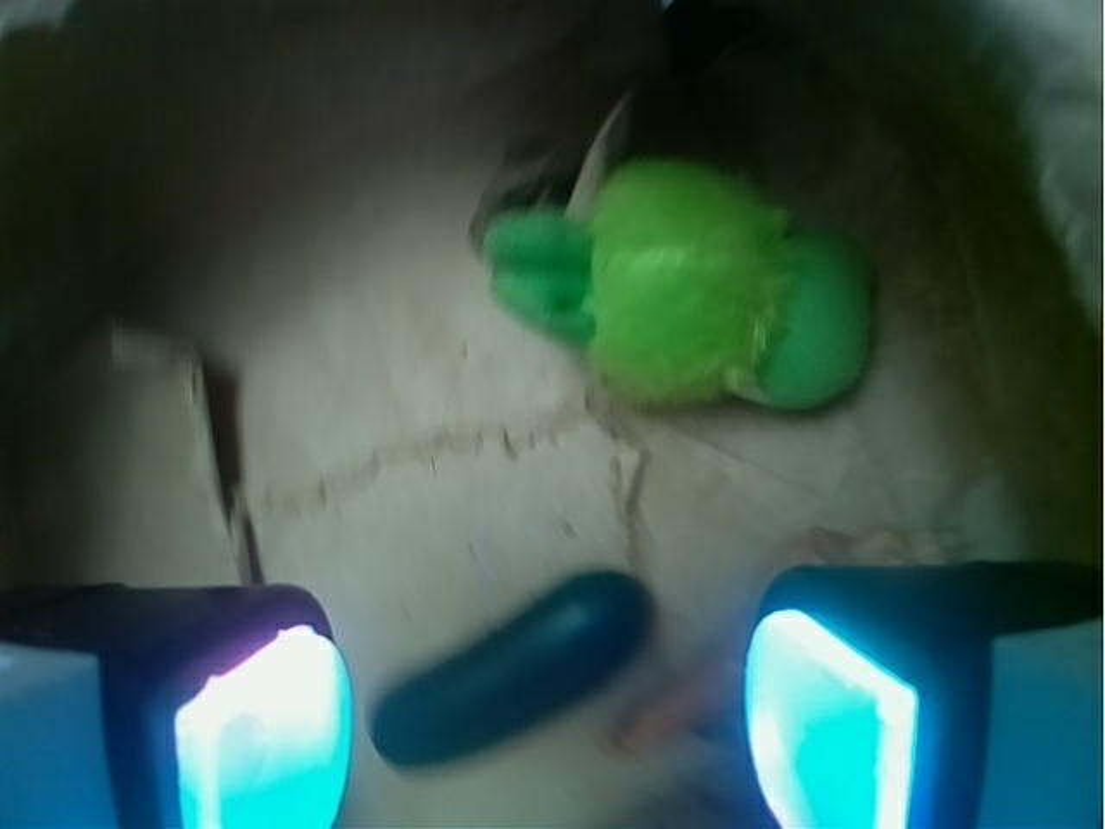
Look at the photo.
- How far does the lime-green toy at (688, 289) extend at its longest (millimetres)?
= 72
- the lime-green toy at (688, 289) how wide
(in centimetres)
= 4.3
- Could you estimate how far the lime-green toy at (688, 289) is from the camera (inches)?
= 3.7
